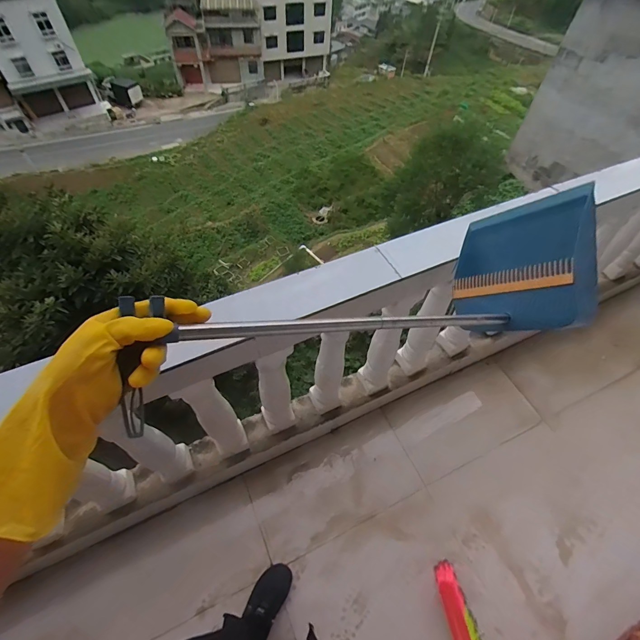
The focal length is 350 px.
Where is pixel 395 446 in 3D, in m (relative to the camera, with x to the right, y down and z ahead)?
(0.310, 0.517, 1.413)

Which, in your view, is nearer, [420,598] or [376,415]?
[420,598]

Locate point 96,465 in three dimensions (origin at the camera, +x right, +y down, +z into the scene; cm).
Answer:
(-66.3, 43.1, 102.5)

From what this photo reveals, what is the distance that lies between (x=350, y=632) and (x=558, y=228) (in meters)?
1.238

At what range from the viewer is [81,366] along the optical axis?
11.64 inches

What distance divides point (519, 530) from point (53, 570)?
1583 millimetres

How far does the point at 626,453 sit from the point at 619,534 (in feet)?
1.049

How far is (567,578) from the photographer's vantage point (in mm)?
1145

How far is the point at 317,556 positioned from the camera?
3.815 feet

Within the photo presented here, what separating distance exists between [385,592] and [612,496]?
0.916 metres

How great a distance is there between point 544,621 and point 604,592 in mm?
248

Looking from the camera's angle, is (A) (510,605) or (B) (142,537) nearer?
(A) (510,605)

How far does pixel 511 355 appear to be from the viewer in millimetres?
1620

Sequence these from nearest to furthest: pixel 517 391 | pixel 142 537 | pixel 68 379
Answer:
1. pixel 68 379
2. pixel 142 537
3. pixel 517 391

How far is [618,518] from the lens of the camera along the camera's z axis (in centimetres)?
124.1

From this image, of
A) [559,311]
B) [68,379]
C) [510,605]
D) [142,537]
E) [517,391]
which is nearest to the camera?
[68,379]

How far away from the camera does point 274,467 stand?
4.388 feet

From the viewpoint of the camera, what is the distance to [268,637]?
1.012 m

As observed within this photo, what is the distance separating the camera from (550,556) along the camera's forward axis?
1.175m

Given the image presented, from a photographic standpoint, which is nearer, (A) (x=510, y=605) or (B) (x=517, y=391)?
(A) (x=510, y=605)

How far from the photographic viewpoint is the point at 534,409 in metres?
1.474

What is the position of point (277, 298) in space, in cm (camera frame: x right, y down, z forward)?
(-9.1, -4.6, 74.7)

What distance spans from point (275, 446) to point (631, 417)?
1473 mm
